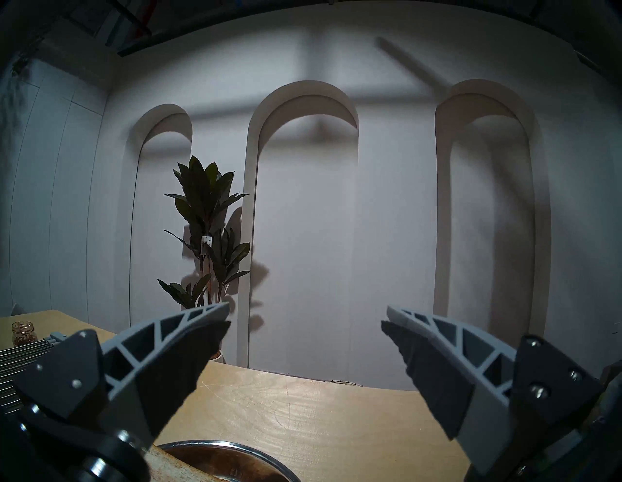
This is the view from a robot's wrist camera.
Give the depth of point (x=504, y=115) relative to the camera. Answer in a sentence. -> The z-distance from the camera to point (x=504, y=115) is 1.49 m.
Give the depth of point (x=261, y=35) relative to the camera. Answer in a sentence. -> The z-distance from the camera to point (x=261, y=35) is 1.70 m.
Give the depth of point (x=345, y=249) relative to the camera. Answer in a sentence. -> The z-distance from the camera to point (x=345, y=249) is 1.70 m.
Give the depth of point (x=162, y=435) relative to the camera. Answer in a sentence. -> The z-distance from the camera to point (x=162, y=435) is 0.25 m.
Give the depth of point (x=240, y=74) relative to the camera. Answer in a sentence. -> The z-distance from the camera to point (x=240, y=74) is 1.72 m.
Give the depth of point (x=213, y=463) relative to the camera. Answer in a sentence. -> The z-distance from the camera to point (x=213, y=463) is 0.20 m.
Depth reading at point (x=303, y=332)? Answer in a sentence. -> The image puts point (x=303, y=332) at a depth of 1.75 m.
